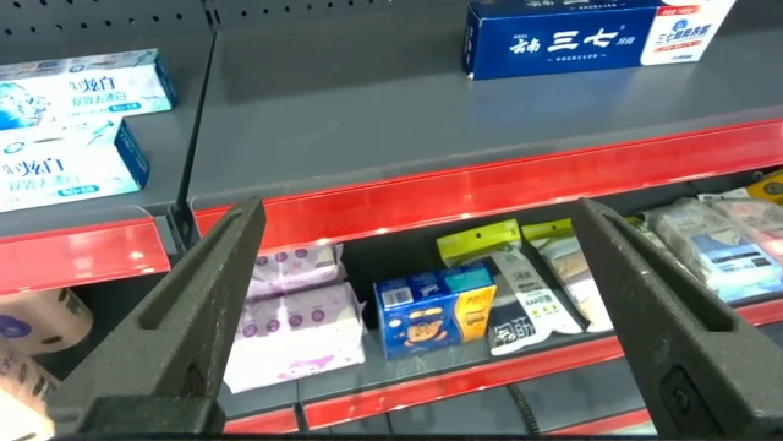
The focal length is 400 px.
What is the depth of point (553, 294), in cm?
67.7
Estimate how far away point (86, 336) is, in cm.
66.7
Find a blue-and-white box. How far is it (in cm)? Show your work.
Position in the image: (531, 37)
Edges: (465, 39), (711, 39)
Size in pixels = 711 − 465 = 246 px
True size ≈ 23.4 cm
Depth = focal length × true size ÷ size in pixels = 400 × 23.4 ÷ 246 = 38.0 cm
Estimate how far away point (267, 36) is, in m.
0.476
